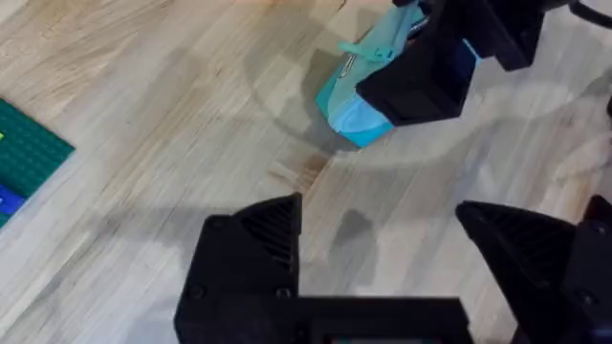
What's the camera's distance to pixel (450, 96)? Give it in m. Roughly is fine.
Maybe 0.21 metres.
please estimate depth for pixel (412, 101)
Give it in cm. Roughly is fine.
22 centimetres, roughly.
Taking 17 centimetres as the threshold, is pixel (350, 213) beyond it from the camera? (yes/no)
Yes.
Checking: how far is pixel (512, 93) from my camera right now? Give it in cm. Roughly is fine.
Pixel (512, 93) sits about 45 centimetres away.
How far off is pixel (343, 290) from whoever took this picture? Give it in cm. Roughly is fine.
Somewhere near 35 centimetres.
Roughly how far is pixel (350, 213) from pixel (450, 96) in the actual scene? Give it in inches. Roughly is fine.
About 7 inches apart.
